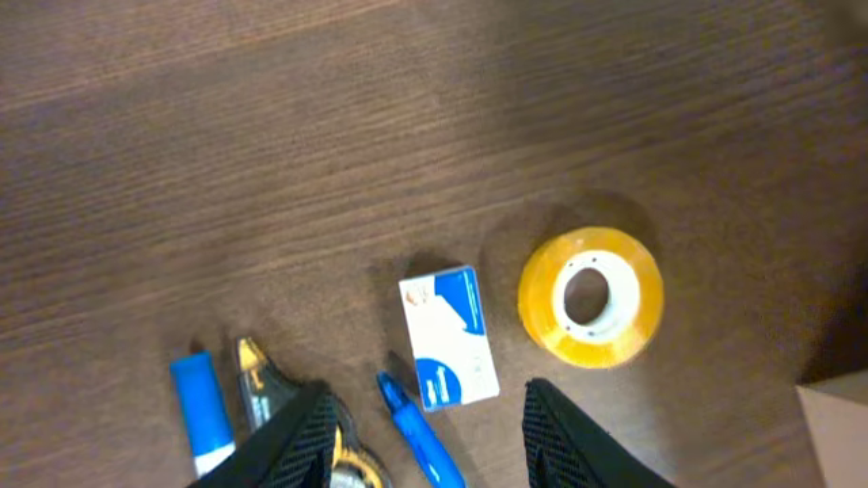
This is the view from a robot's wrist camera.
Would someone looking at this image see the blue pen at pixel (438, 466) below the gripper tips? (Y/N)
Y
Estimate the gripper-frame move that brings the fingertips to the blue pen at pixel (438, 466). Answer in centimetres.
right: 0.2 centimetres; down: 8.7 centimetres; forward: 4.9 centimetres
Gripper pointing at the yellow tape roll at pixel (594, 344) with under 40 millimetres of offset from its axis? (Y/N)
N
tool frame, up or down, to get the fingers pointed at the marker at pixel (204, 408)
down
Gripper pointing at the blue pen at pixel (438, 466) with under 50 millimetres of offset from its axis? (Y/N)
N
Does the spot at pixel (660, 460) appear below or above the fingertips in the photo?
below
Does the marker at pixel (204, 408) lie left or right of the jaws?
left
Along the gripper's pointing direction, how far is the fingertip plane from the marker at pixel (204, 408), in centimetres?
around 5.7 centimetres
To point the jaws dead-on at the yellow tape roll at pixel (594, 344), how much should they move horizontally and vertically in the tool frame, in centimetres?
right: 6.4 centimetres; down: 4.1 centimetres
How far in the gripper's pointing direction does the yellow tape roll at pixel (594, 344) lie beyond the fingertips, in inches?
around 2.7 inches
